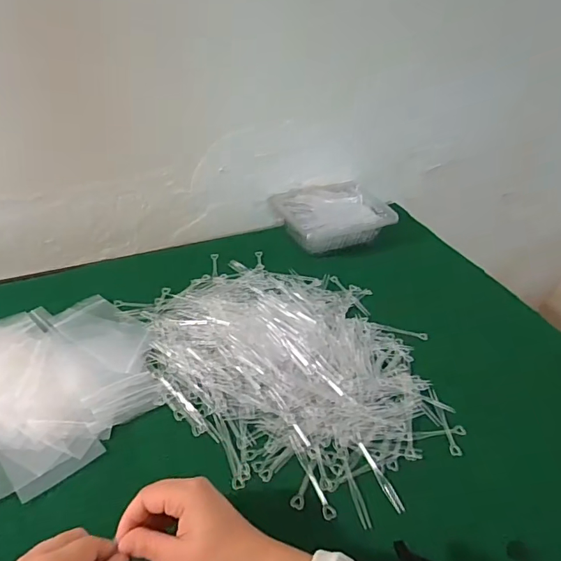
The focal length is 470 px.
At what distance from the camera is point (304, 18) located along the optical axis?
0.80 meters

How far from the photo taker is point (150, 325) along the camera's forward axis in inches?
22.90

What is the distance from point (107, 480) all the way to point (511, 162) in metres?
1.00

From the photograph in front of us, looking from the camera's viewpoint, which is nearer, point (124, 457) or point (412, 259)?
point (124, 457)

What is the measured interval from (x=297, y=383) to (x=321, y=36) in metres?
0.61

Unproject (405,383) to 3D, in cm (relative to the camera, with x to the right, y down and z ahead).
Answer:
(14.6, 12.1, 55.2)

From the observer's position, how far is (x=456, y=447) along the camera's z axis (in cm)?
50.2

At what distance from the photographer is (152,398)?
0.50 meters

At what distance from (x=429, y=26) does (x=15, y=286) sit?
716 mm

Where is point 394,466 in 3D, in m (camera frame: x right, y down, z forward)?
(0.116, 0.190, 0.480)

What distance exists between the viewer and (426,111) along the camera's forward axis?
2.607ft

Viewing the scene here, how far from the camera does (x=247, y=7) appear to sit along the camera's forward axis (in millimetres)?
821

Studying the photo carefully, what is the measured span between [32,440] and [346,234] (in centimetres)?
49.7

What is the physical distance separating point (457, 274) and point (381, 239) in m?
0.14

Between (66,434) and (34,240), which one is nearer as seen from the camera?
(66,434)

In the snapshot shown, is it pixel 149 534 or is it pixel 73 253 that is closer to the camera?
pixel 149 534

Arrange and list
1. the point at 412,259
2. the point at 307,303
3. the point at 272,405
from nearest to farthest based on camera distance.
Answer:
1. the point at 272,405
2. the point at 307,303
3. the point at 412,259

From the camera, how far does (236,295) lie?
62.8 cm

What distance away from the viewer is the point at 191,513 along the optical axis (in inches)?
13.67

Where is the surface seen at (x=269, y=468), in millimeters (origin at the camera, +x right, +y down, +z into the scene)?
(-11, 187, 460)

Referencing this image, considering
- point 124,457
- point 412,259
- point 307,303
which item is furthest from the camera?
point 412,259

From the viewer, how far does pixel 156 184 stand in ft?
2.18

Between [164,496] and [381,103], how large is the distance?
709mm
